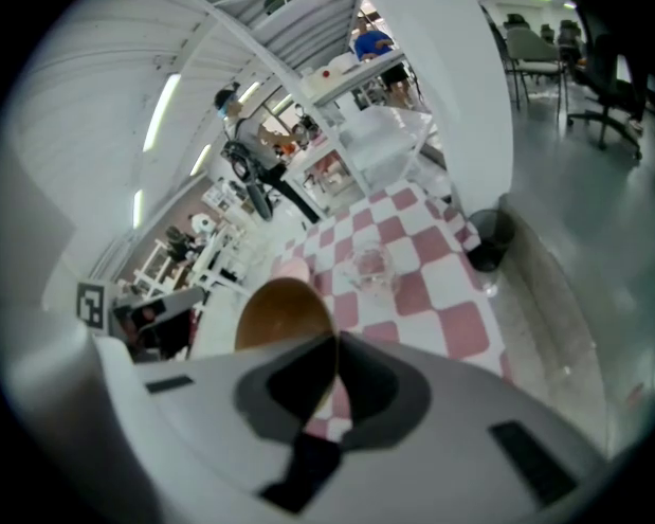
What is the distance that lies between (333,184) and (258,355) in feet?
8.476

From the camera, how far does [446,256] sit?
0.813ft

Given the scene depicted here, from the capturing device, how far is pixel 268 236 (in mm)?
2968

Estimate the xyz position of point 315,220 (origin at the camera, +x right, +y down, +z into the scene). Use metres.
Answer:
(-0.148, -0.518, 1.946)

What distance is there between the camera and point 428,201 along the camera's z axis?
329 mm

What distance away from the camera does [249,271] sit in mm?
2690

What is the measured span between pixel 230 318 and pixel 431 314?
2828mm

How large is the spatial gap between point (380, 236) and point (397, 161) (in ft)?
4.809

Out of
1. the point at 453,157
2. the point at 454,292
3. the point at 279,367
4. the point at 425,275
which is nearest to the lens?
the point at 279,367

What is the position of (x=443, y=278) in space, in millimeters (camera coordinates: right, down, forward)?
(200, 31, 234)

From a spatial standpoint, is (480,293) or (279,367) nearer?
(279,367)

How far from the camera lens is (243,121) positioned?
0.922m

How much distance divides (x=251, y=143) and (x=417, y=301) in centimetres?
157.9

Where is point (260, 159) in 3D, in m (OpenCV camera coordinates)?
(-0.633, -0.945, 1.260)

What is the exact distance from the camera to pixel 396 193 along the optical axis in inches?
16.38

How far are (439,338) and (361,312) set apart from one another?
0.151 metres

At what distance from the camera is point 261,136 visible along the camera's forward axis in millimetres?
1054

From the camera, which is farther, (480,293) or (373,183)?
(373,183)

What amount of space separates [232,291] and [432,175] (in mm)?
3406

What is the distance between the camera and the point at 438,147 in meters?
0.877

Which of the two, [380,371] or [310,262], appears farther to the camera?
[310,262]

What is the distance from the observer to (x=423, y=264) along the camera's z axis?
272 mm

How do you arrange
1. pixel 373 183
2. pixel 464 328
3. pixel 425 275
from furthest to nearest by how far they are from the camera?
pixel 373 183
pixel 425 275
pixel 464 328
